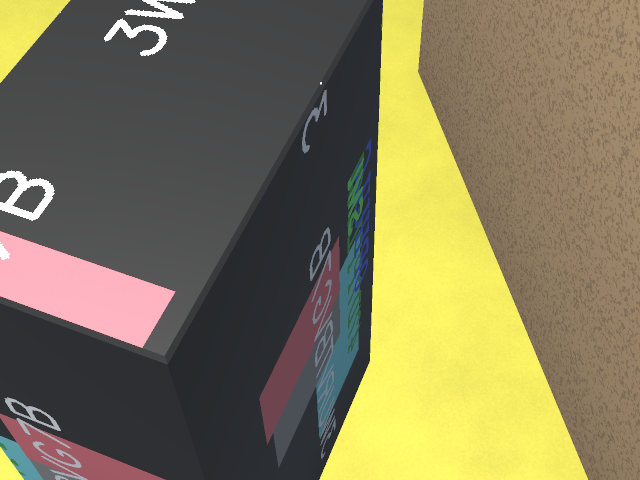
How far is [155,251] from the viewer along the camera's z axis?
0.503 ft

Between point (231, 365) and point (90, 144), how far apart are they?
0.047 m

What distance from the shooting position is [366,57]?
0.649 ft

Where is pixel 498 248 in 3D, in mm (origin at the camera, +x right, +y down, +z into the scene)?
(64, 3, 341)

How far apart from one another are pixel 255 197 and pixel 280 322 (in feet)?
0.145

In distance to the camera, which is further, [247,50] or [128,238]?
[247,50]

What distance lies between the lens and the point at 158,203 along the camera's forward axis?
0.159m

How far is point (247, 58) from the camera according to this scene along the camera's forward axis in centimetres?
17.9

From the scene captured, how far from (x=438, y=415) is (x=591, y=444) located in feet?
0.163

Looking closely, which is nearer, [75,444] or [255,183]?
[255,183]

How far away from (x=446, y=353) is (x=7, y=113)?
192 mm

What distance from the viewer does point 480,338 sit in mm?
327

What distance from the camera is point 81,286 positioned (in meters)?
0.150

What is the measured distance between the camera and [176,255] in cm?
15.3

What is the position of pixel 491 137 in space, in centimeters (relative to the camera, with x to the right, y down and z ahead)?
(5.9, -3.5, 32.4)

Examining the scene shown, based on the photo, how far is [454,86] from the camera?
0.355m

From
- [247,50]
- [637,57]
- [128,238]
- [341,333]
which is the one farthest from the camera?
[341,333]

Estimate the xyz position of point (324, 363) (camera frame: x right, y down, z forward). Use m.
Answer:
(0.001, 0.033, 0.251)

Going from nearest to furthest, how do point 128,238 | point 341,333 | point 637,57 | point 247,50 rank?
point 128,238 → point 247,50 → point 637,57 → point 341,333

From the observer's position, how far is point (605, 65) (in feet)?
0.745

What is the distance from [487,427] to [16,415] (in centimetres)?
16.5

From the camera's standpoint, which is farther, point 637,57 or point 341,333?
point 341,333

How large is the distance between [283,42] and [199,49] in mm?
16
